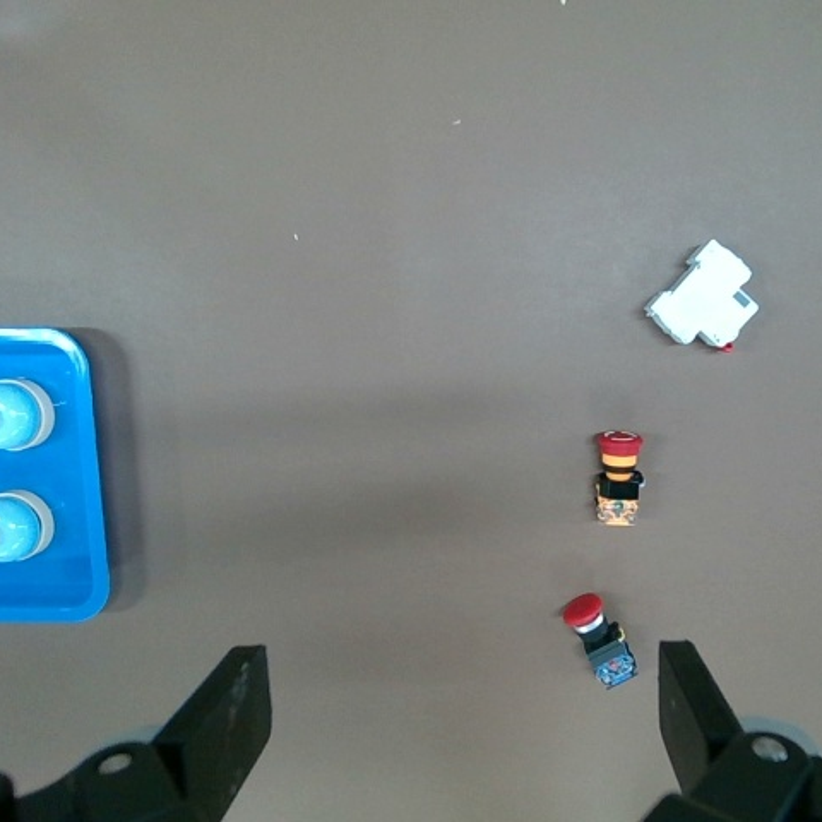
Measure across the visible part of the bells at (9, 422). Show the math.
Physical size ≈ 6.2 cm
Edge pixels: (9, 379), (9, 451)
Apparent size = 451 − 379 = 72 px
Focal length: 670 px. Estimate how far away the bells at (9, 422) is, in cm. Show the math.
Distance from the camera = focal length × physical size ÷ apparent size = 670 × 6.2 ÷ 72 = 57.7 cm
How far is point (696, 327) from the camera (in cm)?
53.2
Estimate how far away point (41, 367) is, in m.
0.587
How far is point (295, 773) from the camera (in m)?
0.642
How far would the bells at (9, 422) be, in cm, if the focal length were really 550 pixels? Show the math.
Distance from the camera = focal length × physical size ÷ apparent size = 550 × 6.2 ÷ 72 = 47.4 cm
